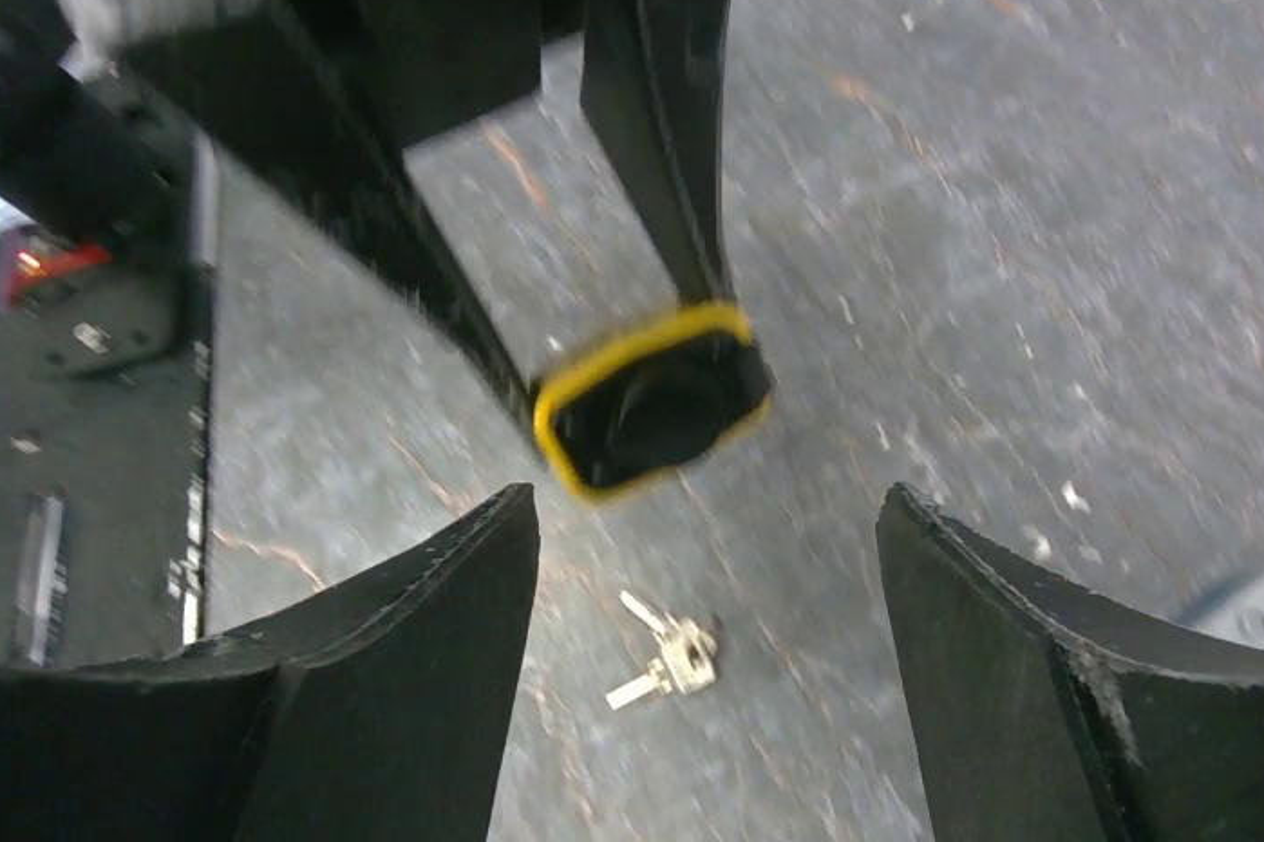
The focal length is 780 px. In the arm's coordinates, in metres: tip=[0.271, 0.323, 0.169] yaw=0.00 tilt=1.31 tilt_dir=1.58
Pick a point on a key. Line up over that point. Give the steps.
Key: at (691, 665)
Where the gripper would land: (739, 629)
Offset right in the picture ≈ -0.018 m
Offset up in the picture ≈ -0.013 m
Picture right, in the arm's axes = (cos(yaw), sin(yaw)) = (cos(0.00), sin(0.00)) = (1.000, 0.000)
Picture up, in the arm's axes = (-sin(yaw), cos(yaw)) = (0.000, 1.000)
Move = offset right × picture right + offset up × picture up = -0.018 × (1.000, 0.000) + (-0.013) × (0.000, 1.000) = (-0.018, -0.013) m
Goal = tip + move = (0.271, 0.323) + (-0.018, -0.013) = (0.253, 0.310) m
Length of the move = √((-0.018)² + (-0.013)²) = 0.022 m
Lined up already (within 0.02 m)? 0.022 ≥ 0.02, so no
